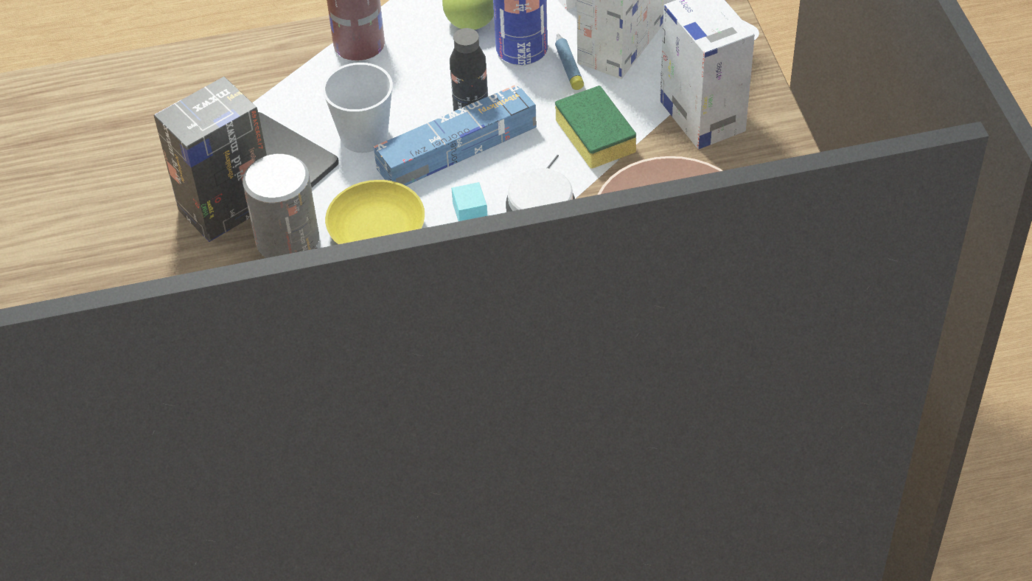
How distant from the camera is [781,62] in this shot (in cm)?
349.8

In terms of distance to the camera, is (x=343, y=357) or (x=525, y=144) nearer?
(x=343, y=357)

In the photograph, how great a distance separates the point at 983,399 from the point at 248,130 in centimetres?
147.4

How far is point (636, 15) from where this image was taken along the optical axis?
2.21 meters

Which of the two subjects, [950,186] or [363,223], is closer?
[950,186]

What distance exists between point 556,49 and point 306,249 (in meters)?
0.44

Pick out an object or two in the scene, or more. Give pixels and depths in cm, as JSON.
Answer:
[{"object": "bowl", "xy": [373, 211], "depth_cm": 211.1}]

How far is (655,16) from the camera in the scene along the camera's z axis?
7.450 feet

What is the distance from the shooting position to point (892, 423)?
2.01 m

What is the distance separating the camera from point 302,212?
2.02 metres

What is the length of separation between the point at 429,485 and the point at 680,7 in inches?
25.01

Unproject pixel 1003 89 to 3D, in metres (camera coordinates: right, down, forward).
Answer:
(0.525, -0.216, 1.937)

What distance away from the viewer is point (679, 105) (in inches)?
85.29

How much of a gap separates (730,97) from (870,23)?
0.867 ft

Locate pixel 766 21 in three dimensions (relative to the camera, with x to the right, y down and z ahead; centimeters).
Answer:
(49.7, -53.3, 357.4)

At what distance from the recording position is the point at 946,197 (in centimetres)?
172.9

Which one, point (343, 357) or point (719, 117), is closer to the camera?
point (343, 357)

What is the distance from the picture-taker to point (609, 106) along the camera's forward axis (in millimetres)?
2170
